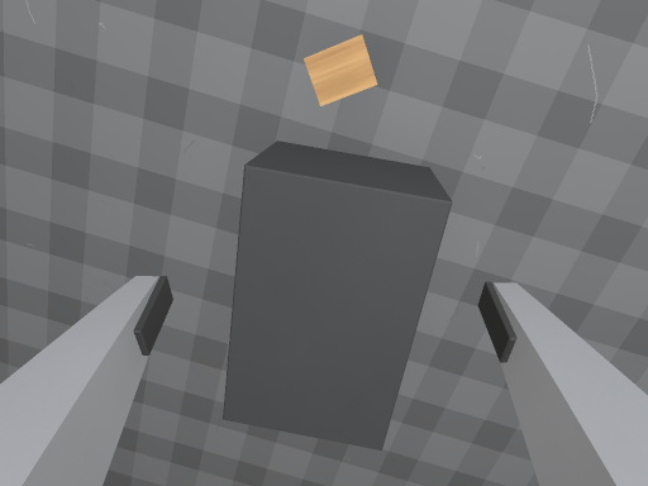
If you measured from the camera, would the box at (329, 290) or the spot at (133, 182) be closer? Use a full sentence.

Depth-wise, of the box at (329, 290) and the spot at (133, 182), the nearer is the box at (329, 290).

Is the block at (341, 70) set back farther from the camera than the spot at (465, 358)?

No.

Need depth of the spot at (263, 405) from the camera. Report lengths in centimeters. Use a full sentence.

Looking through the camera, the spot at (263, 405) is about 22.5 cm away.

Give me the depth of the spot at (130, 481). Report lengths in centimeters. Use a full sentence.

The camera's distance to the spot at (130, 481) comes out to 36.3 cm.

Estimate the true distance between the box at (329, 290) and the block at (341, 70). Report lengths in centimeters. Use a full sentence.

A straight line from the box at (329, 290) to the block at (341, 70) would be 11.0 cm long.

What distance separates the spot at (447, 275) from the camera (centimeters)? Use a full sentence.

Measured from the camera, the spot at (447, 275) is 26.5 cm away.

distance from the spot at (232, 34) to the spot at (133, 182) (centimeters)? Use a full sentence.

The spot at (133, 182) lies at a distance from the spot at (232, 34) of about 10.7 cm.

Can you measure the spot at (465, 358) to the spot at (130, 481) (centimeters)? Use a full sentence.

Measured point to point, the spot at (465, 358) and the spot at (130, 481) are 29.9 cm apart.

